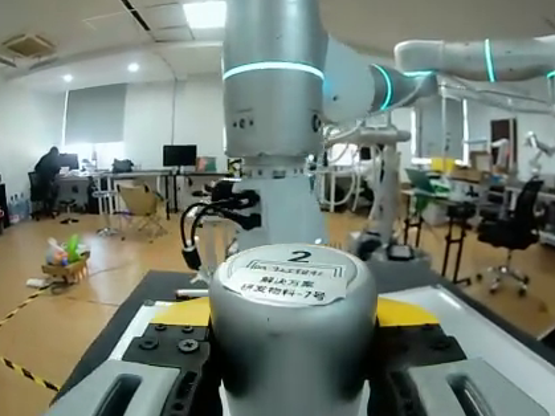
real distance the probe near (294,368) to the point at (289,123) ... 7.4 inches
the probe near (294,368) z distance from camera ... 2.6 inches
Euclidean distance the point at (235,96) to the point at (122,217) ... 192.2 inches
